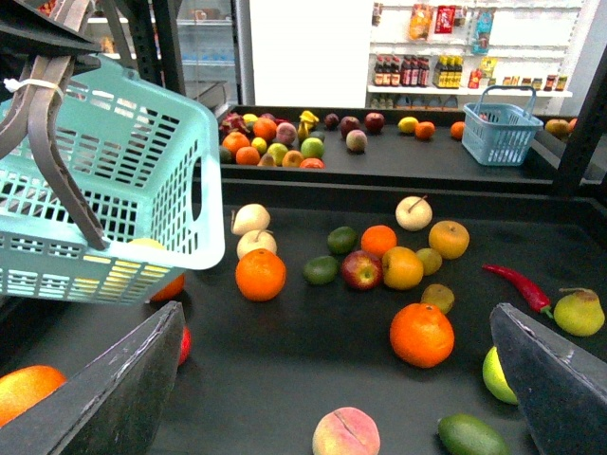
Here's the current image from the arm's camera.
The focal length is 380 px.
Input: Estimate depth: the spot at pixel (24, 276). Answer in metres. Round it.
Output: The spot at pixel (24, 276) sits about 0.40 metres away.
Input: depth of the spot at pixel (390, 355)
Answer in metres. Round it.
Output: Approximately 0.64 metres.
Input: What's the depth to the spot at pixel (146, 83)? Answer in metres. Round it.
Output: About 0.53 metres.
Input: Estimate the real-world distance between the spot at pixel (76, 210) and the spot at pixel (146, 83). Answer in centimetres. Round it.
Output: About 30 centimetres, straight-line.
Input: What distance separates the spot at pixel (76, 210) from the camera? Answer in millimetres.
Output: Maybe 293 millimetres.
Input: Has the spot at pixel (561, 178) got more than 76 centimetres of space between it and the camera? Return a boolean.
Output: True
